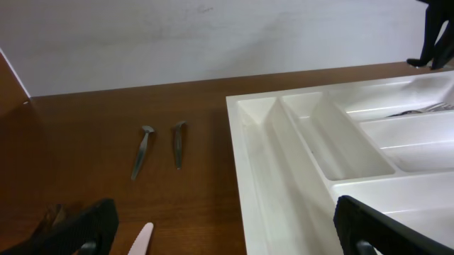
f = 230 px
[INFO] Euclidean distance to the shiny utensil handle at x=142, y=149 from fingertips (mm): 329
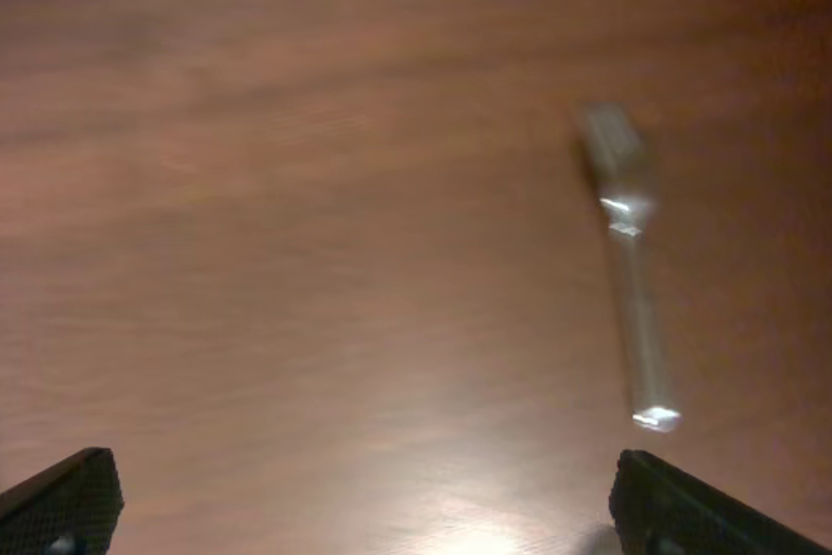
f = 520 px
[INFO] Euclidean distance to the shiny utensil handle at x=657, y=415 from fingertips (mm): 270
